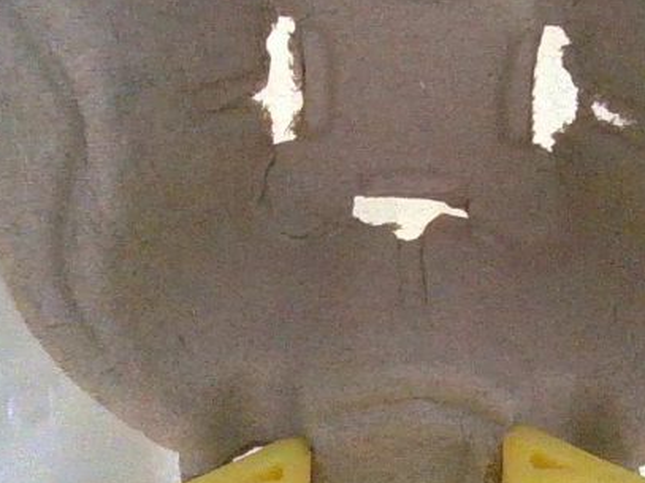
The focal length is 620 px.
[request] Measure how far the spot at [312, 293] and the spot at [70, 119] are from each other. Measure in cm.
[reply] 4.3
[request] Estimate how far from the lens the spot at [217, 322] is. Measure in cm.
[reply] 9.3
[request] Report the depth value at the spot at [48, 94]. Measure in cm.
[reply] 7.5
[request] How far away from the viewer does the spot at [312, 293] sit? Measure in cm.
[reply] 9.9
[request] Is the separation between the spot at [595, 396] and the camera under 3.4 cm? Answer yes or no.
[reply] no
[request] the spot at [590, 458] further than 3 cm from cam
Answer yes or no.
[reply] yes
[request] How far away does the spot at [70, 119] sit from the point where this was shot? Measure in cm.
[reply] 7.6
